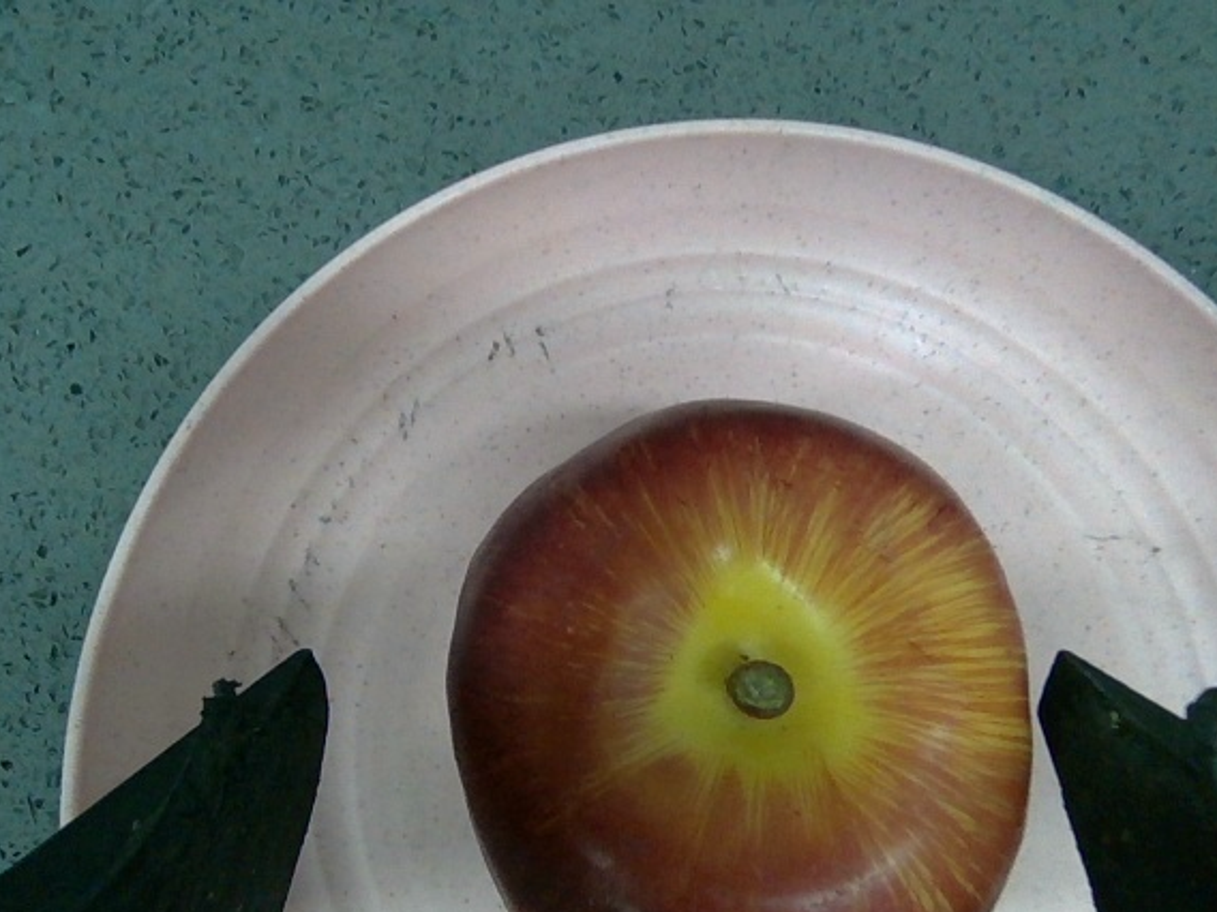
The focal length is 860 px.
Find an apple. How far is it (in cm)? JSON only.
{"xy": [740, 679], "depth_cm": 9.0}
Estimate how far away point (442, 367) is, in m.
0.160
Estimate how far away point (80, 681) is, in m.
0.132
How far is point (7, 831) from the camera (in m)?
0.154
